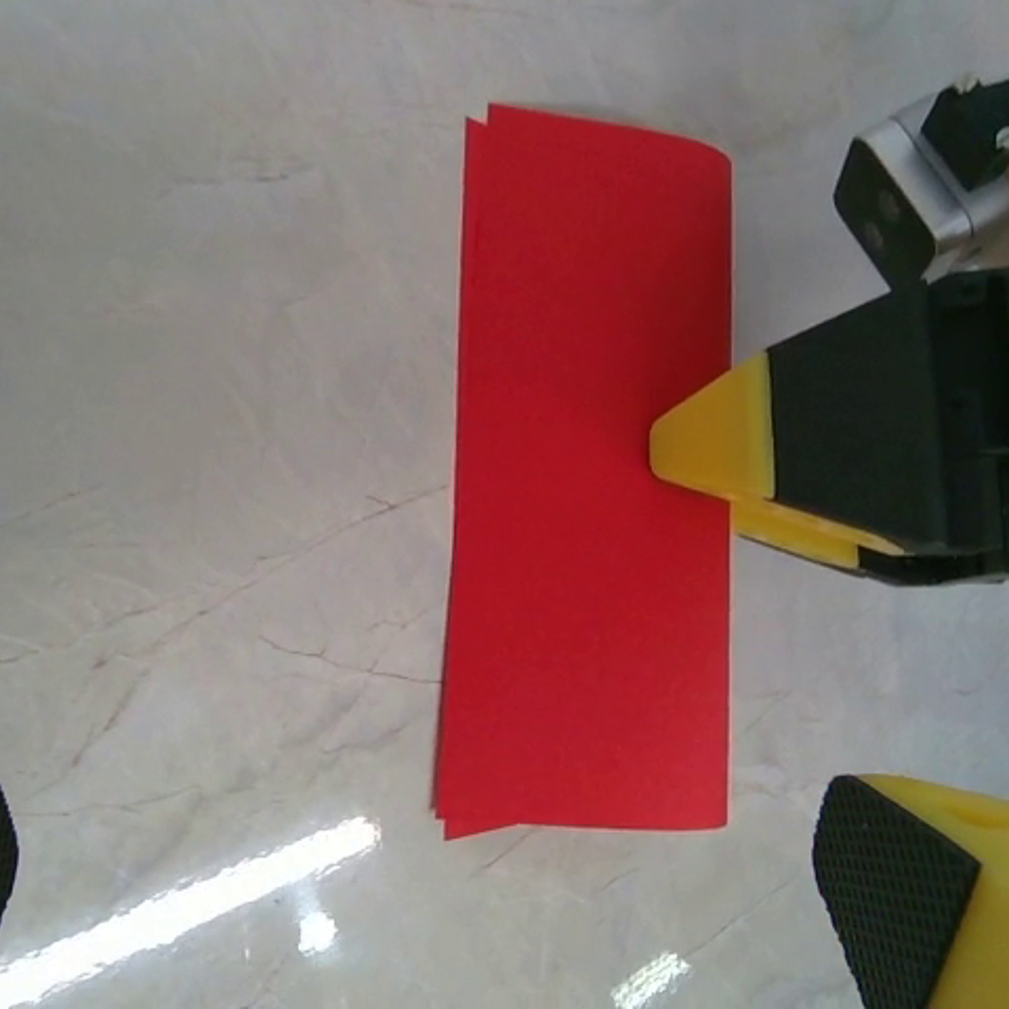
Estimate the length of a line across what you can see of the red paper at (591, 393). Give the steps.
True size ≈ 20.2 cm
Endpoints: (580, 824), (599, 122)
Apparent size = sqrt((599 - 580)^2 + (824 - 122)^2) = 702 px
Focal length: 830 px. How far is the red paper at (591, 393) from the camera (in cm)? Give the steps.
Distance = focal length * true size / apparent size = 830 * 20.2 / 702 = 23.9 cm
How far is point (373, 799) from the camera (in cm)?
19.6
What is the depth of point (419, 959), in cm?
20.3
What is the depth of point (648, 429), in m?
0.240
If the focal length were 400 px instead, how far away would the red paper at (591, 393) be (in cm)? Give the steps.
Distance = focal length * true size / apparent size = 400 * 20.2 / 702 = 11.5 cm
